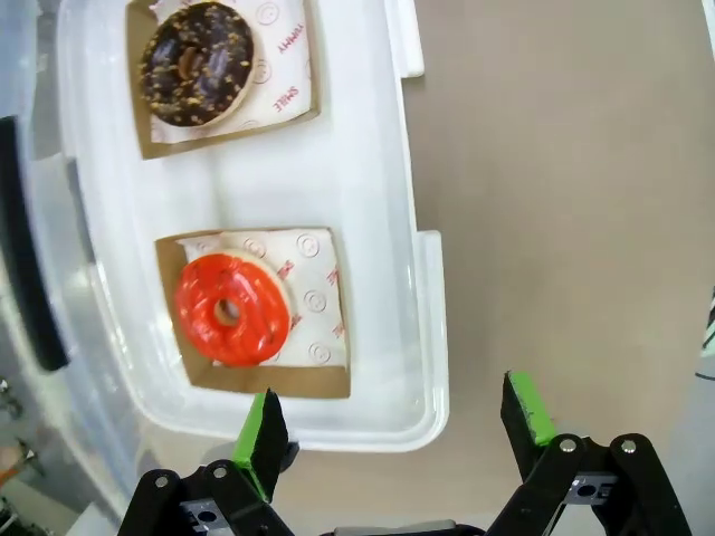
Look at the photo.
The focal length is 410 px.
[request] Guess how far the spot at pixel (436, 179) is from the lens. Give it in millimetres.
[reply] 267 mm
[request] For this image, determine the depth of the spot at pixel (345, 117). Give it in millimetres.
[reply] 255 mm
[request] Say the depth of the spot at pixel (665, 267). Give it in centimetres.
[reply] 25.4 cm
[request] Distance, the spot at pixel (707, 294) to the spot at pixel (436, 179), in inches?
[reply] 10.2 in
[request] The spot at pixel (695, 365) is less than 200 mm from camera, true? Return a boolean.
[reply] False
